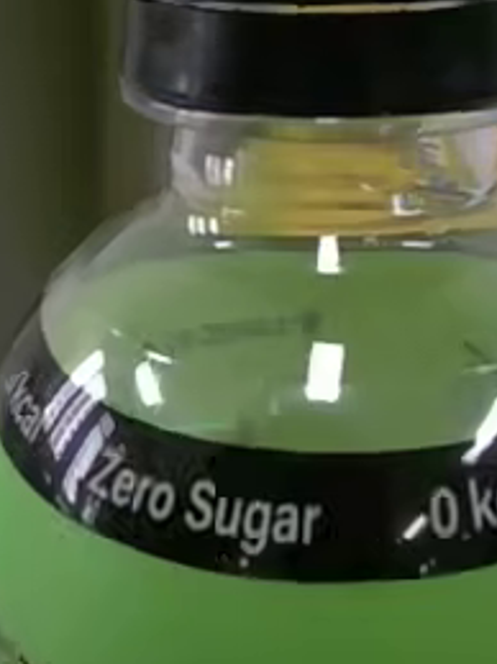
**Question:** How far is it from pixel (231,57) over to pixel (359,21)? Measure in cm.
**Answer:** Best guess: 1.1 centimetres.

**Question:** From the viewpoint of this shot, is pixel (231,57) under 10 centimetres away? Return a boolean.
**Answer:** True

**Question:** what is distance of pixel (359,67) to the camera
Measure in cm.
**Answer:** Estimated at 8.3 centimetres.

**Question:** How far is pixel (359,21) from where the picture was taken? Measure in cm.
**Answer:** It's about 8.1 centimetres away.

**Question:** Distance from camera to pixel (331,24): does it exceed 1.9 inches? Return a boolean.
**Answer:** True

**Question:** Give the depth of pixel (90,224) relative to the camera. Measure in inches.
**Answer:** Around 17.5 inches.

